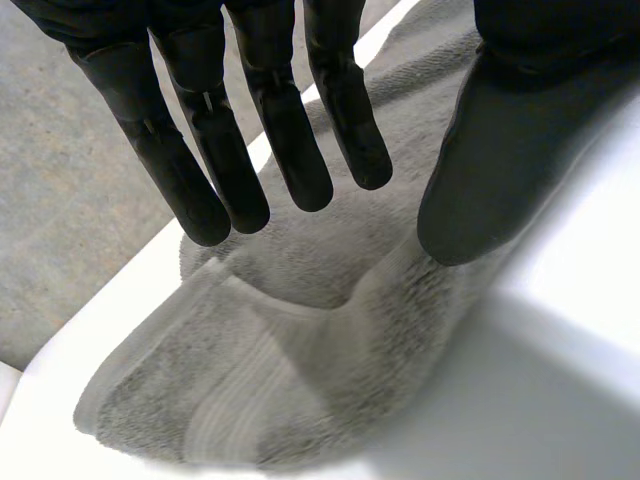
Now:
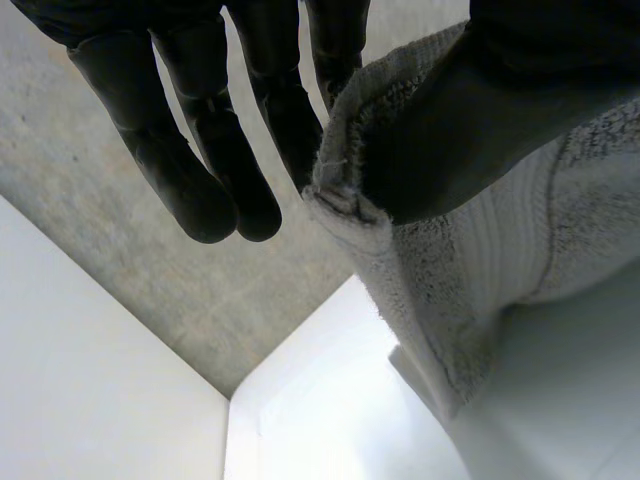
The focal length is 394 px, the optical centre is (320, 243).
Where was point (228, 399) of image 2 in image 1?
[20, 370]
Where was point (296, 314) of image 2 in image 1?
[106, 266]
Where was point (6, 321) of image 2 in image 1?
out of view
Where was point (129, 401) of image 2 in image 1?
out of view
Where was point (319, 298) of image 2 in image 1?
[134, 246]
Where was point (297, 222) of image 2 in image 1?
[94, 154]
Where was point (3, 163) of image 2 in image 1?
out of view
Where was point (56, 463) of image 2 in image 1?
out of view
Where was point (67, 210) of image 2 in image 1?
out of view
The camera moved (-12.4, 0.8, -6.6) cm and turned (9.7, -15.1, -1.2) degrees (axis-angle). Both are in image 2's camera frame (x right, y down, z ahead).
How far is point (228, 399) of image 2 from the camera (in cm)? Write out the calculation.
In image 1: (20, 370)
Lens distortion: small
Corrected for the turn = (20, 370) rotated by (-9.7, 15.1, 1.2) degrees = (144, 418)
Parallax in x = 144 − 228 = -84 px
Pixels from centre = 144 − 320 = -176 px
Depth = (focal length × move right − pixels from centre × move ahead) / parallax = (394 × (-12.4) − (-176) × (-6.6)) / (-84) = (-4885.6 − 1161.6) / (-84) = -6047.2 / (-84) = 72.0 cm
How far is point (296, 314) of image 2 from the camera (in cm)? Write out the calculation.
In image 1: (106, 266)
Lens distortion: small
Corrected for the turn = (106, 266) rotated by (-9.7, 15.1, 1.2) degrees = (222, 326)
Parallax in x = 222 − 296 = -74 px
Pixels from centre = 222 − 320 = -98 px
Depth = (focal length × move right − pixels from centre × move ahead) / parallax = (394 × (-12.4) − (-98) × (-6.6)) / (-74) = (-4885.6 − 646.8) / (-74) = -5532.4 / (-74) = 74.8 cm
